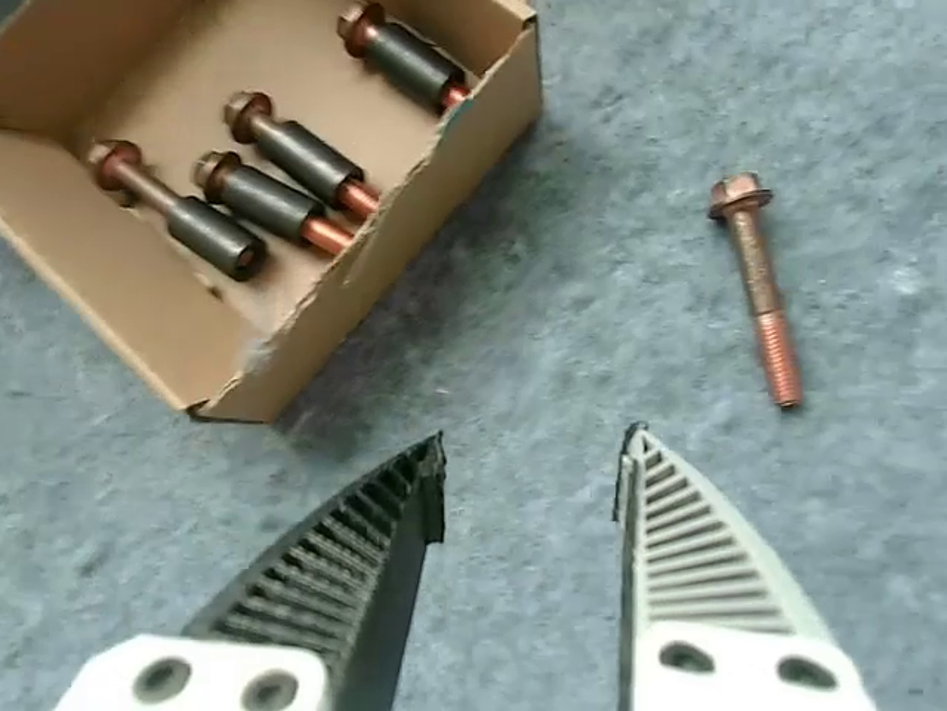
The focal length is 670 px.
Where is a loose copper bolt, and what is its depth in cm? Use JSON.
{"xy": [758, 289], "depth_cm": 21.2}
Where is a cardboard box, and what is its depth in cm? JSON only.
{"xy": [369, 265], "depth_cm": 21.1}
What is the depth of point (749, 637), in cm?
7.9
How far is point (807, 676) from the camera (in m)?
0.08
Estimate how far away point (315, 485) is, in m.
0.23
